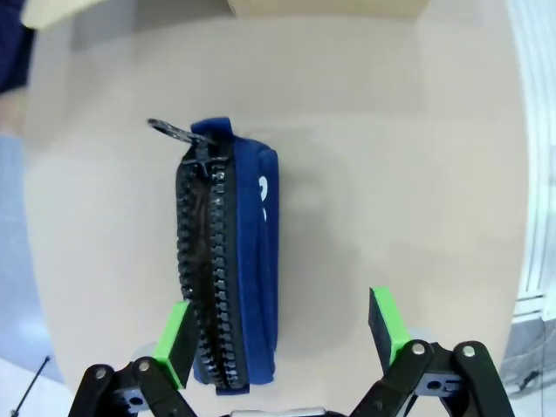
> If I'm looking through this camera, how far away is pixel [291, 352]?
12.2 inches.
> Taking 4 inches as the threshold, is pixel [184, 44] beyond it from the camera? Return a boolean.
True
> is pixel [277, 252] further away than 6.9 inches from cam
Return a boolean.
True
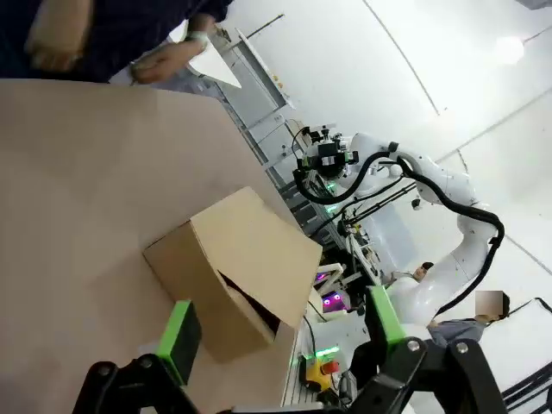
> If I'm looking through this camera, how far away is pixel [328, 217]?
96.7 inches.
> Taking 70 inches as the threshold, is pixel [547, 182] beyond it from the camera? Return a boolean.
True
> is pixel [226, 103] further away than 400 inches from cam
Return a boolean.
False
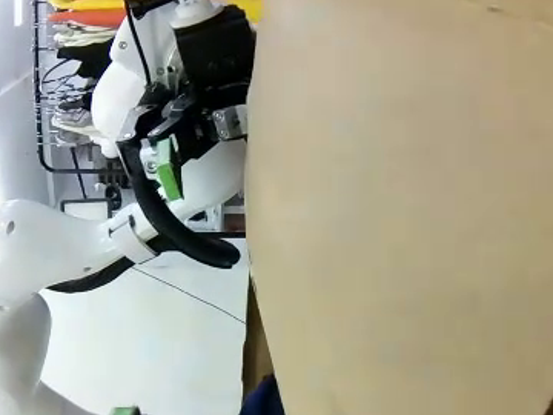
> If I'm looking through this camera, how far away is pixel [470, 365]?
3.9 inches.
> Taking 2 inches as the threshold, is pixel [504, 33] beyond it from the camera? Return a boolean.
True
> is pixel [195, 377] further away than 40 inches from cam
Return a boolean.
True
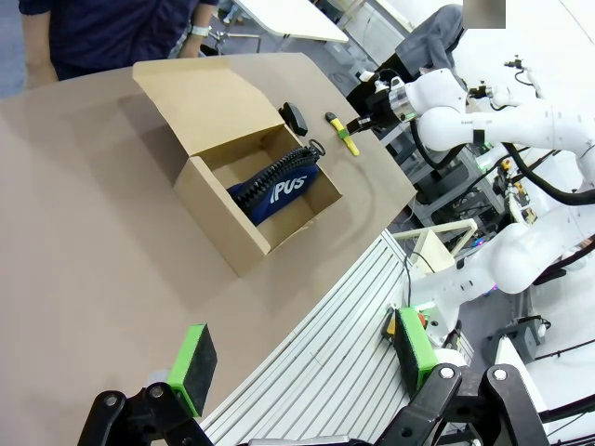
> If I'm looking through this camera, how far away is pixel [567, 65]?
96.0 inches.
> Taking 10 inches as the threshold, is pixel [385, 364] beyond it from the camera? Return a boolean.
True
> is pixel [159, 235] further away than 9 inches from cam
Return a boolean.
True
